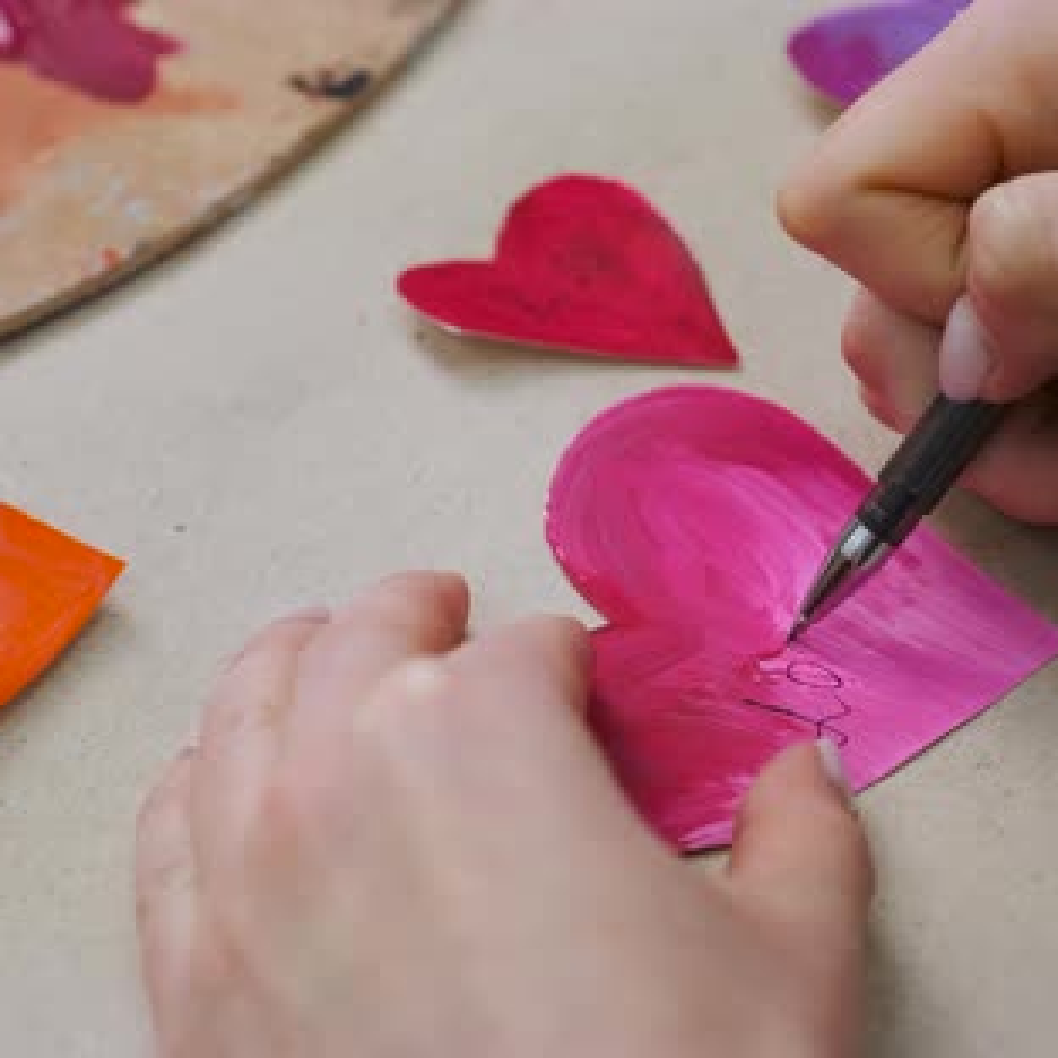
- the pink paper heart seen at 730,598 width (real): 8 cm
